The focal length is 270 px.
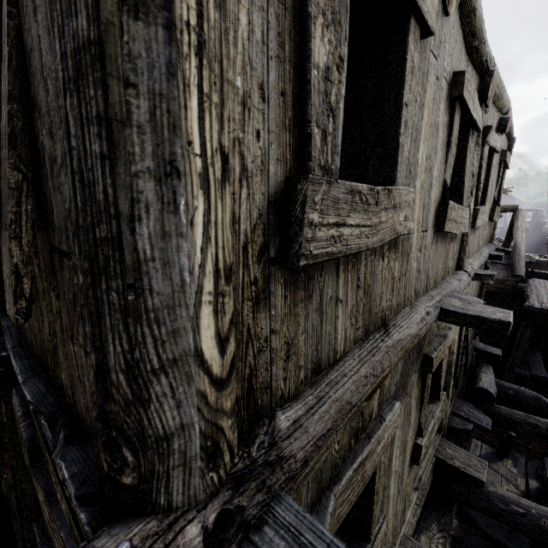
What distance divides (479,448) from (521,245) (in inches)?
405

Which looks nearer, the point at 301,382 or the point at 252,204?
the point at 252,204

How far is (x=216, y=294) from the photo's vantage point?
702 mm

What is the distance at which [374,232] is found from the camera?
4.60ft

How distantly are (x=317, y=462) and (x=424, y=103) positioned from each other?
7.72 feet

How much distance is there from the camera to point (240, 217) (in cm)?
81

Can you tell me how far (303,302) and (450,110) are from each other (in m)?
2.70

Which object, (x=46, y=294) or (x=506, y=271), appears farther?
(x=506, y=271)

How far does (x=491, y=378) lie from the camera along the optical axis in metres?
6.43

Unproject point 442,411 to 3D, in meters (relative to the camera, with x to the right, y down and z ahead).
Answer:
(2.44, 1.99, 3.97)

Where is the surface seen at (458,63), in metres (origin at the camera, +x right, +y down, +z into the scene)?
(1.76, -2.01, 2.62)

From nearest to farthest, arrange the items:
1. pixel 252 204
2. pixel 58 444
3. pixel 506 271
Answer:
pixel 252 204, pixel 58 444, pixel 506 271

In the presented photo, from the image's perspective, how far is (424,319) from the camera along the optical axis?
87.2 inches

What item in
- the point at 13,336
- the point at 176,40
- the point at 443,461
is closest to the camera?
the point at 176,40

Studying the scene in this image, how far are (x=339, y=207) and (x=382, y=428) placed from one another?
1.64 meters

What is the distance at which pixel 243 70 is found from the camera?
0.76 meters

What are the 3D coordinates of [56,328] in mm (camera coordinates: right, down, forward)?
(-850, 212, 1069)

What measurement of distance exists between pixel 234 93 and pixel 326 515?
6.02ft

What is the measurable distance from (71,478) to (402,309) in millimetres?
2145

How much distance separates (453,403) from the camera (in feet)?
17.2

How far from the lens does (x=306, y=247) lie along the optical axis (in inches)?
37.5

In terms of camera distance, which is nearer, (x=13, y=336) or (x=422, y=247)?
(x=13, y=336)

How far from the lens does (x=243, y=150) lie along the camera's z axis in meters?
0.79
